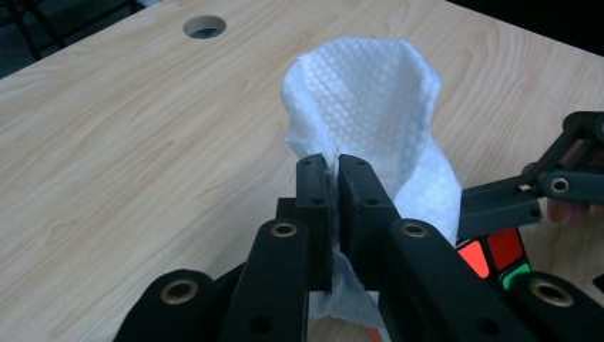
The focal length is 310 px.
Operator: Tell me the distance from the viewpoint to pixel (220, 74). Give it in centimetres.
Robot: 32
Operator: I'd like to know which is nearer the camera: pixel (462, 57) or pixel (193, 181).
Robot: pixel (193, 181)
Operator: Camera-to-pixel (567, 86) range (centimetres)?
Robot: 33
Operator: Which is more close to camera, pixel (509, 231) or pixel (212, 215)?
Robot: pixel (509, 231)
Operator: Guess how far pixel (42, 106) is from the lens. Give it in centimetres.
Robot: 28
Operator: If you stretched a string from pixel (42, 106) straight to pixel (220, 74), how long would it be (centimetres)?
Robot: 16
